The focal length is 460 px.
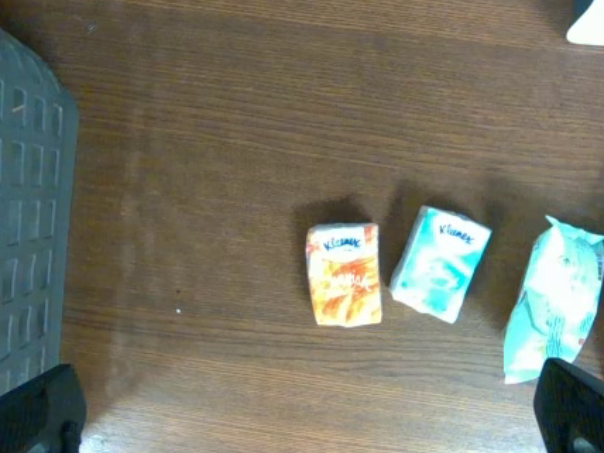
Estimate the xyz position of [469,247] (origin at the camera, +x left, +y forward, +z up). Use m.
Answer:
(-0.124, 0.335, -0.016)

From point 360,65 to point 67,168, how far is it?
247 mm

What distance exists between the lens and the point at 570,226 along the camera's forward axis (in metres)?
0.330

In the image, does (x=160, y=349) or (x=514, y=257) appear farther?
(x=160, y=349)

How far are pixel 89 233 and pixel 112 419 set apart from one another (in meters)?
0.160

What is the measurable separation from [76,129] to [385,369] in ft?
1.055

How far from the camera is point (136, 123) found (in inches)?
14.87

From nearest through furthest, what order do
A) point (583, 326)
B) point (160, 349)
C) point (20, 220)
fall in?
point (20, 220)
point (583, 326)
point (160, 349)

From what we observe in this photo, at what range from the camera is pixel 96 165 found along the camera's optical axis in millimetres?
382

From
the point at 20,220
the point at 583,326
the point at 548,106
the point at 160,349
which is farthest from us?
the point at 160,349

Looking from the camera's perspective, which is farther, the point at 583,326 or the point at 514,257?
the point at 514,257

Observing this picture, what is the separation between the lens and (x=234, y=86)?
37.1 centimetres

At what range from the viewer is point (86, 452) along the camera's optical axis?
1.301 ft

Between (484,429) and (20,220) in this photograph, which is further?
(484,429)

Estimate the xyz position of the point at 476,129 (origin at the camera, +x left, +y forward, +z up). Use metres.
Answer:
(-0.138, 0.359, 0.077)

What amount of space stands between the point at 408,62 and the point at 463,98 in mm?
52

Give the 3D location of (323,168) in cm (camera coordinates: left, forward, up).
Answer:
(-1.8, 36.9, 4.6)

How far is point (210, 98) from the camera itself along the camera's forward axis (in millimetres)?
372

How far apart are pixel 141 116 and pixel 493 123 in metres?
0.283

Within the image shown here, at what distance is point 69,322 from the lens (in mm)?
390

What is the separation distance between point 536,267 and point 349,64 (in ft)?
0.684

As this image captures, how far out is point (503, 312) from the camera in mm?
365

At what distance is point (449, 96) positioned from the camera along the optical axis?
359mm
